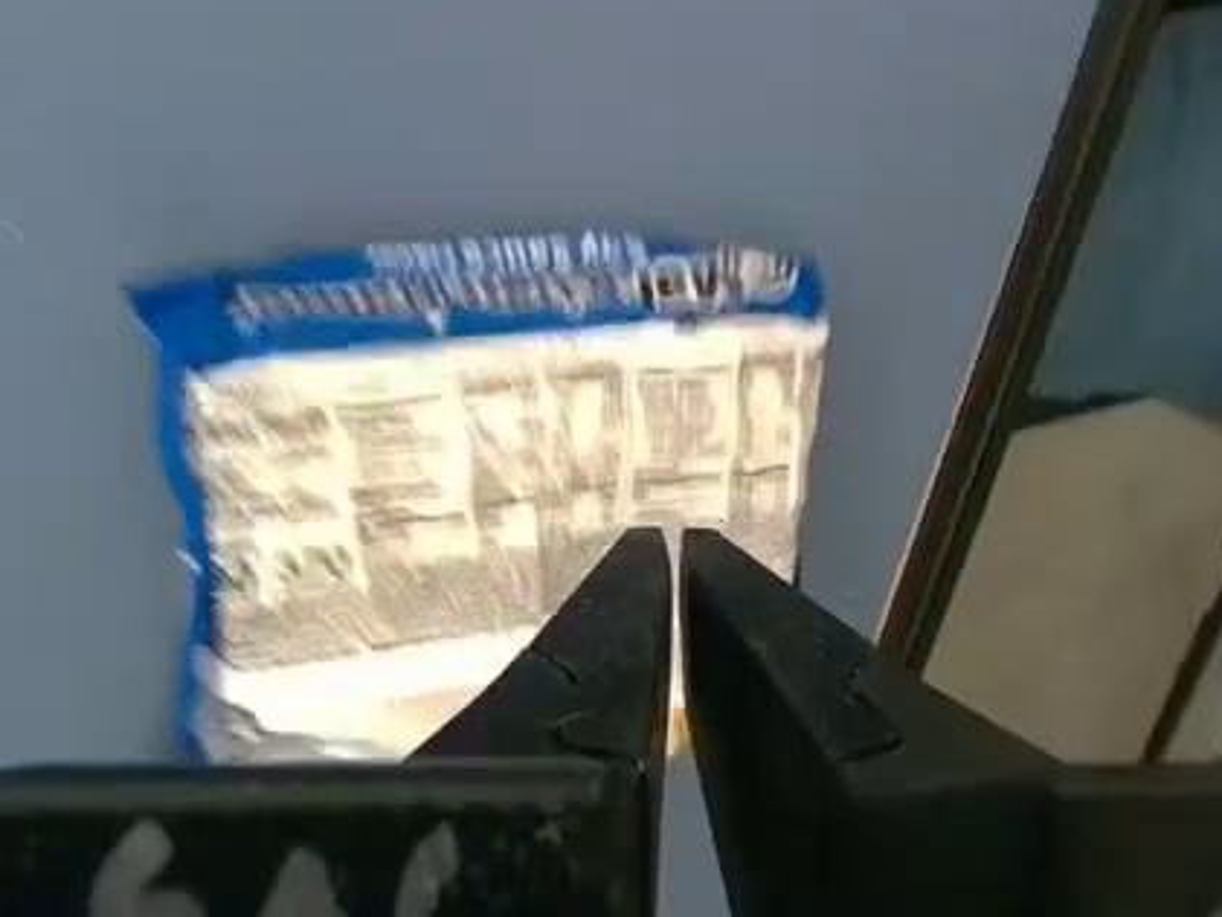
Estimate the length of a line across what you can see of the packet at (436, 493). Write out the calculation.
True span: about 11.4 cm
Opposite edges: (185, 521), (808, 452)
Apparent span = sqrt((808 - 185)^2 + (521 - 452)^2) = 627 px
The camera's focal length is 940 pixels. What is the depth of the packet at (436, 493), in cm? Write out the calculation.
Depth = focal length * true span / apparent span = 940 * 11.4 / 627 = 17.1 cm
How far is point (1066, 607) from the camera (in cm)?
137.8
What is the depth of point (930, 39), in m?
0.199
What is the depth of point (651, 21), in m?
0.176
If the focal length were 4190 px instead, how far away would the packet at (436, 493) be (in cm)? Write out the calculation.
Depth = focal length * true span / apparent span = 4190 * 11.4 / 627 = 76.2 cm
